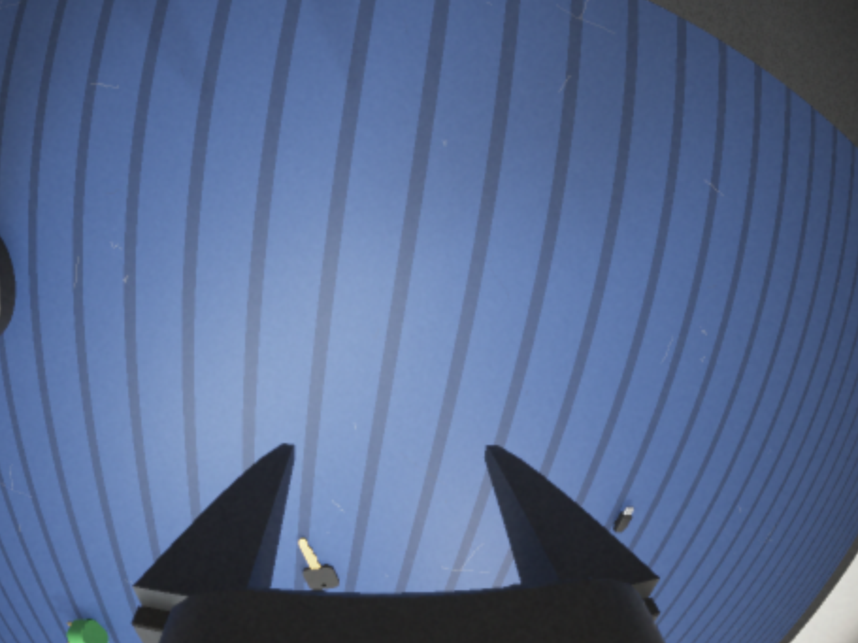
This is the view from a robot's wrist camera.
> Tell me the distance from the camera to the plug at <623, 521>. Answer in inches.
11.4 inches.
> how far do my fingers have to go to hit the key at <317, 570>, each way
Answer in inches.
1.8 inches to the left / 6.9 inches down / 3.8 inches forward.
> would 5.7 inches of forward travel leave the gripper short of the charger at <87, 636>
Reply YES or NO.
NO.
